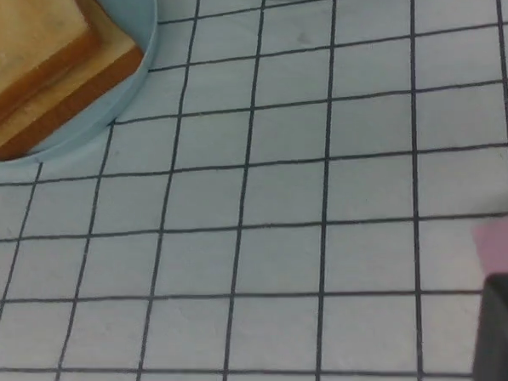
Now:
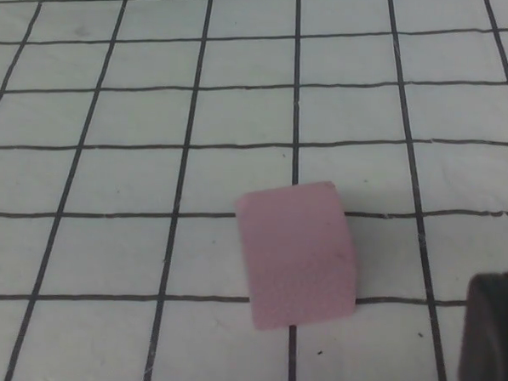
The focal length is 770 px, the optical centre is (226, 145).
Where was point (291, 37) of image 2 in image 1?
[494, 25]
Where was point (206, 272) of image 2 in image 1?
[449, 269]
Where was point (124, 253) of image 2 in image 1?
[382, 256]
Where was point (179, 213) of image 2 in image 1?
[418, 216]
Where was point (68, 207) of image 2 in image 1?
[330, 216]
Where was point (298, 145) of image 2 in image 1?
out of view
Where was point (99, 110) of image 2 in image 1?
[335, 120]
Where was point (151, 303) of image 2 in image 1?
[411, 297]
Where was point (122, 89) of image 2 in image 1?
[351, 98]
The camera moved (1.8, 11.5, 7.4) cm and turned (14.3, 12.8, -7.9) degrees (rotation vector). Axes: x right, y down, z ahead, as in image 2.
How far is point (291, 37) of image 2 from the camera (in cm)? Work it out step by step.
Match in image 1: (494, 25)
Lens distortion: small
Without the rotation = (494, 25) rotated by (-14.3, -12.8, 7.9) degrees = (312, 244)
Parallax in y = 244 - 37 = 207 px
Pixels from centre = 244 - 145 = 99 px
Depth = (focal length * move down - pixels from centre * move ahead) / parallax = (770 * 11.5 - 99 * 7.4) / 207 = (8855 - 732.6) / 207 = 8122.4 / 207 = 39.2 cm
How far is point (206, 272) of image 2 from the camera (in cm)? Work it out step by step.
Match in image 1: (449, 269)
Lens distortion: small
Without the rotation = (449, 269) rotated by (-14.3, -12.8, 7.9) degrees = (248, 490)
Parallax in y = 490 - 272 = 218 px
Pixels from centre = 490 - 145 = 345 px
Depth = (focal length * move down - pixels from centre * move ahead) / parallax = (770 * 11.5 - 345 * 7.4) / 218 = (8855 - 2553) / 218 = 6302 / 218 = 28.9 cm
